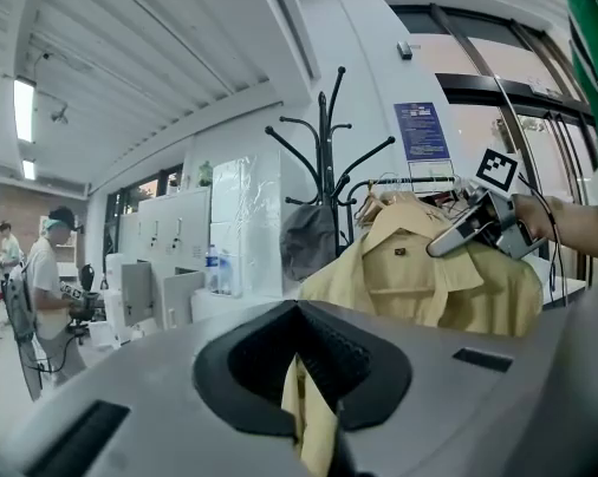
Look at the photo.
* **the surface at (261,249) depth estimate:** 0.777 meters
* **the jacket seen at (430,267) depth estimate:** 0.266 meters
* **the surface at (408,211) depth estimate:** 0.285 meters
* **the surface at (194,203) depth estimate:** 0.928 meters
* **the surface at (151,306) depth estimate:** 1.051 meters
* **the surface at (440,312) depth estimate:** 0.223 meters
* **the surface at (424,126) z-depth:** 0.912 meters
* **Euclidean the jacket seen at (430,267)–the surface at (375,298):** 0.110 meters
